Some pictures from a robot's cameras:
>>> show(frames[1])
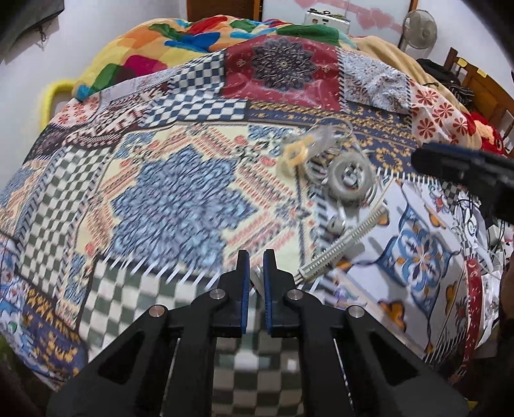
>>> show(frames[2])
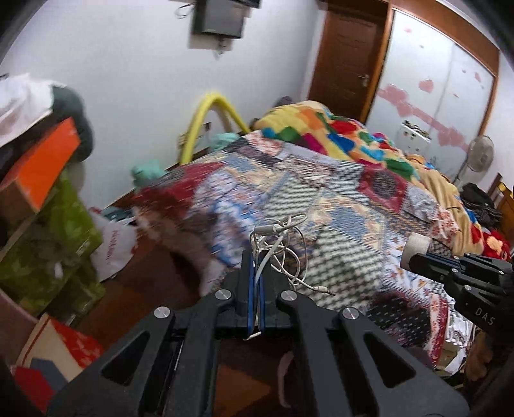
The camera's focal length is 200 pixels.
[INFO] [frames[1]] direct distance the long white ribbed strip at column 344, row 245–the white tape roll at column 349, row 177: 8 cm
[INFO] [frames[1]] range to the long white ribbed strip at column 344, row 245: 13 cm
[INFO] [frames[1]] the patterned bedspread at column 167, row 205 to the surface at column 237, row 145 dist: 9 cm
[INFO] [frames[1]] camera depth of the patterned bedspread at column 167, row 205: 16 cm
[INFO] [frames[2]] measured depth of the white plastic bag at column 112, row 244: 69 cm
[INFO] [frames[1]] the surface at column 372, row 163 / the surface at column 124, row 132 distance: 33 cm
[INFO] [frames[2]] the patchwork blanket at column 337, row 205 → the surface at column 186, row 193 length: 43 cm
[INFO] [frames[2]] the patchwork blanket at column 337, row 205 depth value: 57 cm
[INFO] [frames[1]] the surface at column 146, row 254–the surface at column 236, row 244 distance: 7 cm
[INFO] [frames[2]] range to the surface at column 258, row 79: 159 cm
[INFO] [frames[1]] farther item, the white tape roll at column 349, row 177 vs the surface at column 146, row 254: The white tape roll at column 349, row 177
